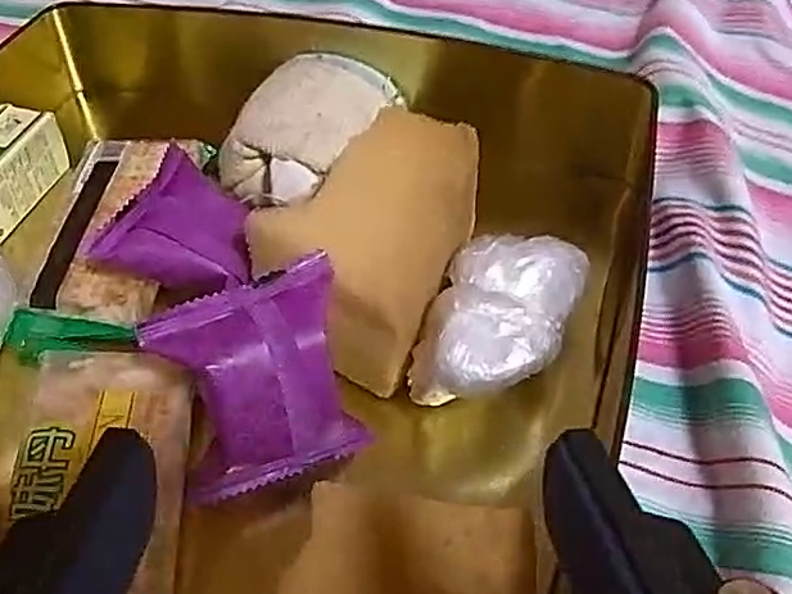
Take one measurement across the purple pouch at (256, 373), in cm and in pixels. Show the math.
Real span ≈ 5.6 cm
Endpoints: (229, 287), (289, 478)
Apparent span = √((289 - 229)² + (478 - 287)²) = 200 px
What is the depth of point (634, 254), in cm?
21.6
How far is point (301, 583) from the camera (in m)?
0.162
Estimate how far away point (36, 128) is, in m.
0.311
